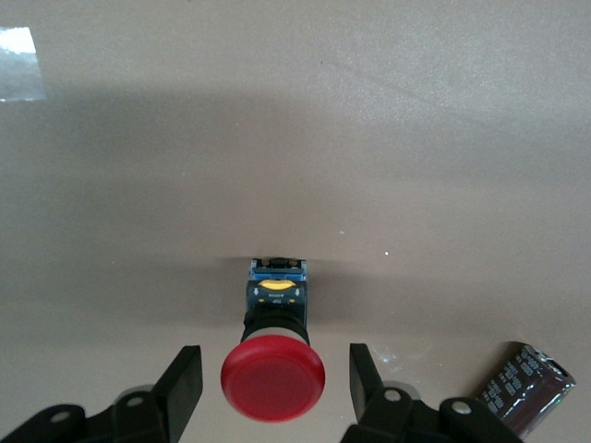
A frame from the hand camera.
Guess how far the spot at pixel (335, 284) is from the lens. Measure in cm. 20.1 cm, roughly.
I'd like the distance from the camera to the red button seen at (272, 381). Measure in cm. It's roughly 12.6 cm from the lens.
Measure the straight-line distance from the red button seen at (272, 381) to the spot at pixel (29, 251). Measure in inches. About 6.1 in apart.
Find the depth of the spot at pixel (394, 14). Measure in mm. 157 mm from the camera.
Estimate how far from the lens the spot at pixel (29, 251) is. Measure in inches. Estimated at 7.5 in.
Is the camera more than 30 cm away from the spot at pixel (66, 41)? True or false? false
